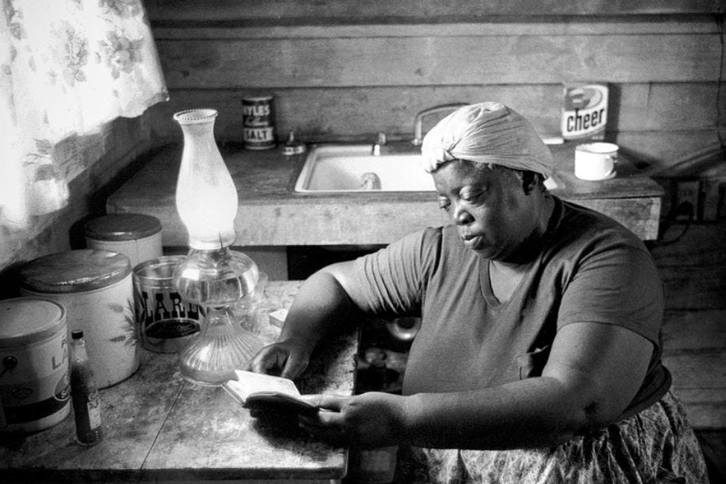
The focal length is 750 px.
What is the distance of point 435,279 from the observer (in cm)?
157

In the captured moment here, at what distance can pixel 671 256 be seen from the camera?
2.64 meters

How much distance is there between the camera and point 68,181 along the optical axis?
1745mm

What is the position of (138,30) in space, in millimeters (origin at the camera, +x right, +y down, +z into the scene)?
(-575, -543, 1917)

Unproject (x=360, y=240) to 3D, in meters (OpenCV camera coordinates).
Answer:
(-0.01, 0.00, 2.07)

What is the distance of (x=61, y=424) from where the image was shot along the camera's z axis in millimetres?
1336

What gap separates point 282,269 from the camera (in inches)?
86.6

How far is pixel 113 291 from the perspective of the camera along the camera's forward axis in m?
1.44

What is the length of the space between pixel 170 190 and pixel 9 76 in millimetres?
911

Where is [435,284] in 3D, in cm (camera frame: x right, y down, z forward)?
(15, 9, 157)

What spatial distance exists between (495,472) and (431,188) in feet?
4.16

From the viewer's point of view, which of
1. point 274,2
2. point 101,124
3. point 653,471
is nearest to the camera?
point 653,471

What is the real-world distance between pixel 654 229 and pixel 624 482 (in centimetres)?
90

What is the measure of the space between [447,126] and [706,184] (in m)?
1.59

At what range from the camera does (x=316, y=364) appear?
151cm

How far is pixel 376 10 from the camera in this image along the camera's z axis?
2453 millimetres

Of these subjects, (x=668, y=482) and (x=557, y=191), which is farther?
(x=557, y=191)

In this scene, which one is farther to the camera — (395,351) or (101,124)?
(395,351)

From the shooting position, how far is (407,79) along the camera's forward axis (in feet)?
8.31

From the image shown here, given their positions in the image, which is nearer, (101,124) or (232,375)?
(232,375)

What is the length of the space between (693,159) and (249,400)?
1972mm

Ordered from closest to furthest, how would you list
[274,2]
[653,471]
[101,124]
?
[653,471] < [101,124] < [274,2]

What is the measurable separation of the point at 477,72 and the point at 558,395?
154 cm
